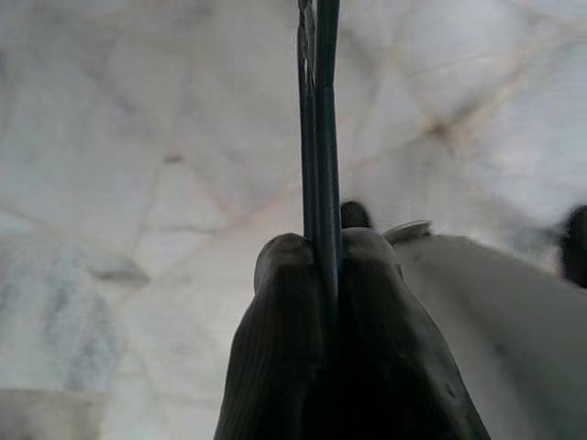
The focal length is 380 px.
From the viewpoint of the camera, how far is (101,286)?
28.17 inches

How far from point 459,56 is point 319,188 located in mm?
614

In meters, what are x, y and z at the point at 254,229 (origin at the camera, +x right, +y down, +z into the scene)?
(-0.072, 0.020, 0.651)

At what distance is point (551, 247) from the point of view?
589 millimetres

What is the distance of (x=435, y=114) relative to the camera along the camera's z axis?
0.60m

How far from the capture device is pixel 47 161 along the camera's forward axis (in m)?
0.78

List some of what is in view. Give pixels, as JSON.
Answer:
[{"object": "thin dark hanger", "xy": [316, 137]}]

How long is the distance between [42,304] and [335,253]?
33.96 inches

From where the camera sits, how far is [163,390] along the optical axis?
716 millimetres

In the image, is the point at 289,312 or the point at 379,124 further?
the point at 379,124

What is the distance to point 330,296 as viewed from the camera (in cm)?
7.0

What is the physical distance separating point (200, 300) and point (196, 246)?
101 millimetres

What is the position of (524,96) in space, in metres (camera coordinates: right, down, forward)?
(0.354, -0.188, 0.575)

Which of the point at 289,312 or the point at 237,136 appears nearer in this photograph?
the point at 289,312

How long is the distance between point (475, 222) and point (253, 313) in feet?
2.01

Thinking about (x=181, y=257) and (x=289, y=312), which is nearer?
(x=289, y=312)

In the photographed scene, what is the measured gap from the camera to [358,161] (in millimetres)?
617

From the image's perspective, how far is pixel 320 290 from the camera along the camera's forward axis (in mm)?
70
